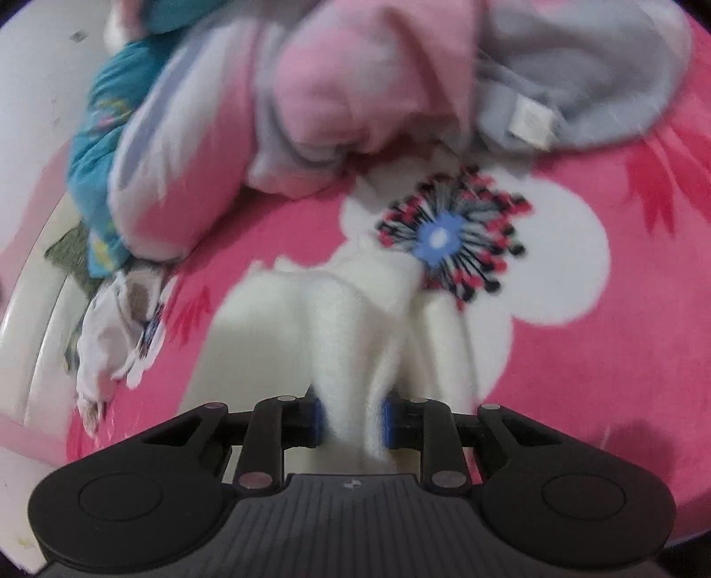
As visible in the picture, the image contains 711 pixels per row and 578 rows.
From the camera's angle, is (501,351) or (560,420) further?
(501,351)

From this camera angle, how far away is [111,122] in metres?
0.411

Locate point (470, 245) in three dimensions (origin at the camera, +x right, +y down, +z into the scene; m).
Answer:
(0.076, -0.040, 0.208)

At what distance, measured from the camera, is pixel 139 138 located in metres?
0.308

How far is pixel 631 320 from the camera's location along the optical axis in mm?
125

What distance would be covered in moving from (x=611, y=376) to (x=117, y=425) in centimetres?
71.6

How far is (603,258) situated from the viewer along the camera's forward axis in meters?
0.147

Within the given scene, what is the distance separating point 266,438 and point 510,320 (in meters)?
0.148

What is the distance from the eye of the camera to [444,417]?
84 millimetres

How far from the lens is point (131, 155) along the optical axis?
0.319 metres

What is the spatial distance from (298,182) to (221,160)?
101mm

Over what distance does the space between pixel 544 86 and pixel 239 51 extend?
27.2cm

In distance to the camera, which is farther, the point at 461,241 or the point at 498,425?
the point at 461,241

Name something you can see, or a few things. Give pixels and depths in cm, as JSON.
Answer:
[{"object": "bed", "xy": [622, 356], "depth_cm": 12.2}]

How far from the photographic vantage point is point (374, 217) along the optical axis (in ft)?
0.914

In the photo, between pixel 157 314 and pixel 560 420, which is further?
pixel 157 314

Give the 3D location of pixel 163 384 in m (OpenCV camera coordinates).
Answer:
(-0.277, 0.114, 0.413)

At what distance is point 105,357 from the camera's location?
54.2 centimetres
